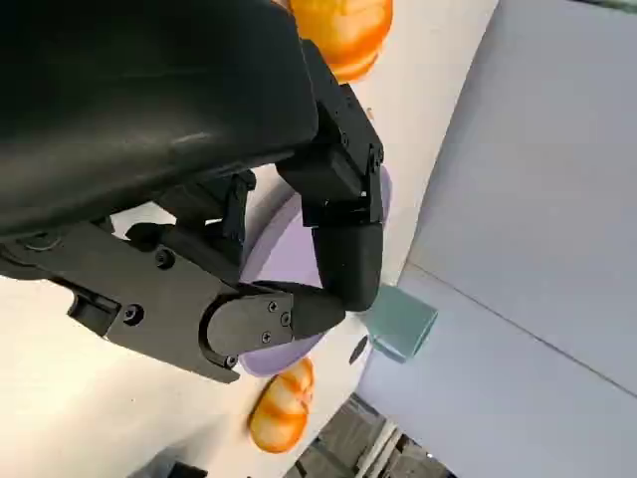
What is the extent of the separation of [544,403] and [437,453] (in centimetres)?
27.5

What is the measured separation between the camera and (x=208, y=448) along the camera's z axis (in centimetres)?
36.4

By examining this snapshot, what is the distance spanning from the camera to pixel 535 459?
2.016ft

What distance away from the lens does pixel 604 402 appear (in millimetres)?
512

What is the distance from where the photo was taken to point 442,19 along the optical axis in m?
0.33

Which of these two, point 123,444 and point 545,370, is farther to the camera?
point 545,370

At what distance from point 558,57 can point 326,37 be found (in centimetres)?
34.0

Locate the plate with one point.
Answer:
[279, 249]

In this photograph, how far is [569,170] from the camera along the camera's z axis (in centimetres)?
44.2

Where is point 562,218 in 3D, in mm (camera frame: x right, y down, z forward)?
(285, -26, 465)

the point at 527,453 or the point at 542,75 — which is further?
the point at 527,453

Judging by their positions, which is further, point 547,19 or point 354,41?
point 547,19

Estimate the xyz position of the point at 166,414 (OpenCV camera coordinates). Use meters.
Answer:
(-0.113, 0.126, 0.280)

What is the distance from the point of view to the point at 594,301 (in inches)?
18.77

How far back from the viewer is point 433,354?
66.8 centimetres

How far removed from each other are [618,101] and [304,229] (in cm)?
34.9

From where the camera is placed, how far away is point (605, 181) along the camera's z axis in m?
0.42

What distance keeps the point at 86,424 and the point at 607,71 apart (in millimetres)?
527
